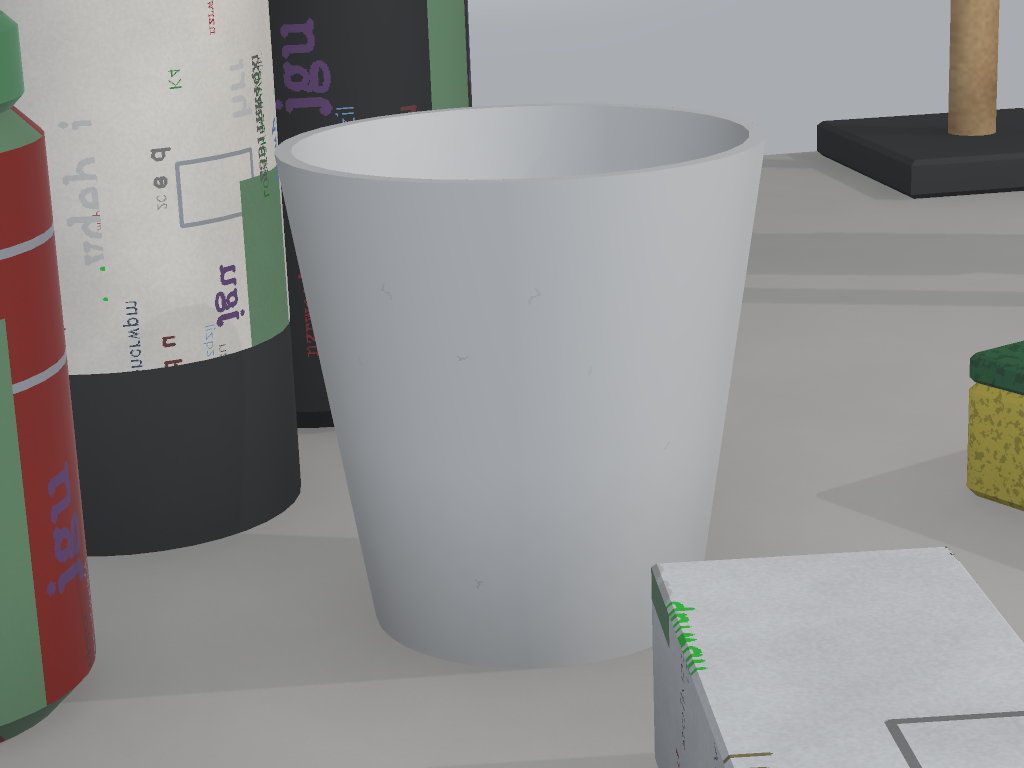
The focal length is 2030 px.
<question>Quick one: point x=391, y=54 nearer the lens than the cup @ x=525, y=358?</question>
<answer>No.</answer>
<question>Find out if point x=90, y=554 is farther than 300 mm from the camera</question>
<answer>Yes.</answer>
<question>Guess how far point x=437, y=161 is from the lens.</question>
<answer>Its depth is about 408 mm.</answer>
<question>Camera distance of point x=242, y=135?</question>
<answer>Looks like 424 mm.</answer>
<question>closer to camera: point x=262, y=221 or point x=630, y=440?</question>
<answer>Point x=630, y=440, I think.</answer>
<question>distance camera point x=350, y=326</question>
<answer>352 mm from the camera.</answer>
